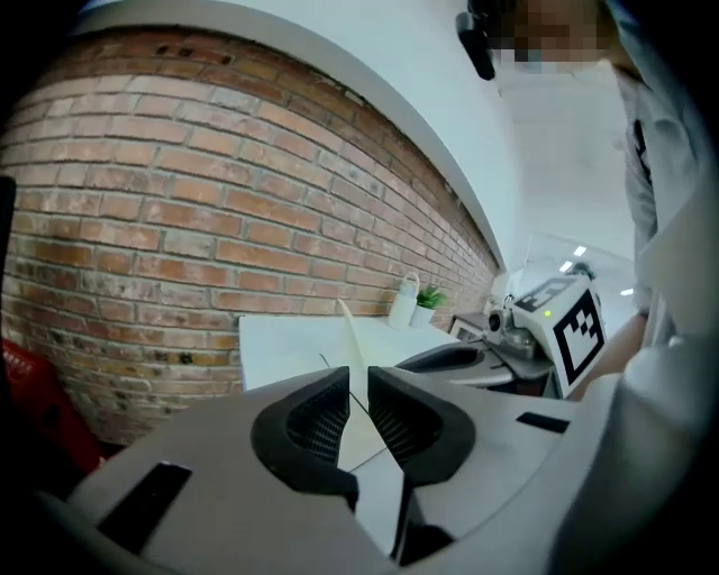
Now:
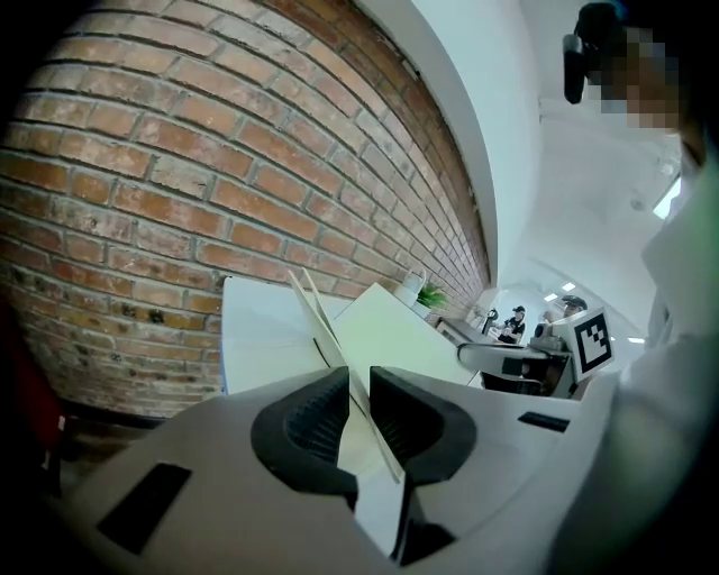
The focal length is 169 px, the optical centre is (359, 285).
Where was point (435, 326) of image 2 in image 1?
[449, 326]
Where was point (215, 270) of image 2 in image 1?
[230, 312]
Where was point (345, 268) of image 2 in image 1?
[342, 290]
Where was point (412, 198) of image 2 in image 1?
[390, 212]
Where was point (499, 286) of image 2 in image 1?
[509, 270]
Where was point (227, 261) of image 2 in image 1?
[239, 303]
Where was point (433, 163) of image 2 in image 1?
[400, 175]
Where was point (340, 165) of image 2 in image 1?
[315, 204]
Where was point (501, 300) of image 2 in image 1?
[518, 282]
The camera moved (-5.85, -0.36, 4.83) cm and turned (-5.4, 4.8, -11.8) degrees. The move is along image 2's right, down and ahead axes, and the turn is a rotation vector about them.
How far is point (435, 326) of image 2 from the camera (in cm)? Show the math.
Match in image 1: (449, 326)
Lens distortion: too large to triangulate
Depth ≈ 141.1 cm
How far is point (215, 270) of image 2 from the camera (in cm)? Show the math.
Match in image 1: (230, 312)
Lens distortion: too large to triangulate
Depth ≈ 29.2 cm
